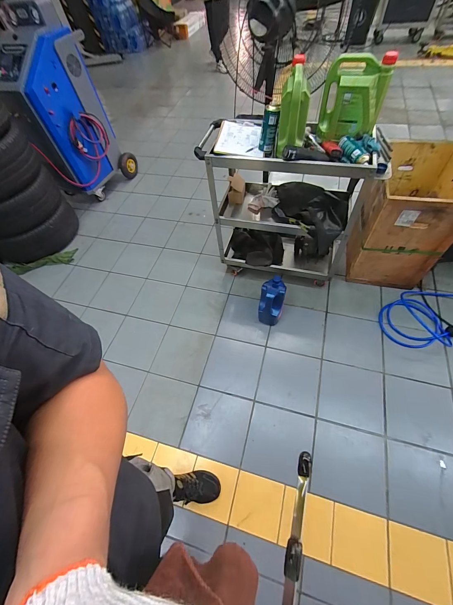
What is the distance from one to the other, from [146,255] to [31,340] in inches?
74.77

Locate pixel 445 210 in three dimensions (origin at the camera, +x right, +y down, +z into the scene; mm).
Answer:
(1007, -424, 1187)

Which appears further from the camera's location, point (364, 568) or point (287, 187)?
point (287, 187)

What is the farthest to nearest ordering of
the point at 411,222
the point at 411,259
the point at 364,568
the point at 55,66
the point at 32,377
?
1. the point at 55,66
2. the point at 411,259
3. the point at 411,222
4. the point at 364,568
5. the point at 32,377

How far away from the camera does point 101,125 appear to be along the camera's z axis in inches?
86.78

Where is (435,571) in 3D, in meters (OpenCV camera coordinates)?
(0.861, 1.106, 1.063)

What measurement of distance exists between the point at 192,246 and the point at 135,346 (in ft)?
2.860

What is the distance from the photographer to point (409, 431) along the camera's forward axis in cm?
126.2

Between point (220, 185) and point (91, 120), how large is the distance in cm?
118.3

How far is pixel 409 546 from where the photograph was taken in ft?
3.607

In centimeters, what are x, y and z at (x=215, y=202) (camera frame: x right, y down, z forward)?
(-5.8, -53.0, 137.3)

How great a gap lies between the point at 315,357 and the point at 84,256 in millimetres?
1911

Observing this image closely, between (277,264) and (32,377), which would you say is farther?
(277,264)

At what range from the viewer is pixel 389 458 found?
1212mm

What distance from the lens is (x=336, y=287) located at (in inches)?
69.47

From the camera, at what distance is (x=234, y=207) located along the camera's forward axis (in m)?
1.537

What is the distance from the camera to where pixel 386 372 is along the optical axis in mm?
1411

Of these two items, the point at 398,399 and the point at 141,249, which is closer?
the point at 398,399

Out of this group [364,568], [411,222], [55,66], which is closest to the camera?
[364,568]

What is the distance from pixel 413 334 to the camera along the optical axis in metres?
1.503

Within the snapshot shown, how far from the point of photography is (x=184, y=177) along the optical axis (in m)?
2.511

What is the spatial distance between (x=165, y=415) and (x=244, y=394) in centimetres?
42.5

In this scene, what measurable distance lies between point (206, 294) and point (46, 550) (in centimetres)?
163.3
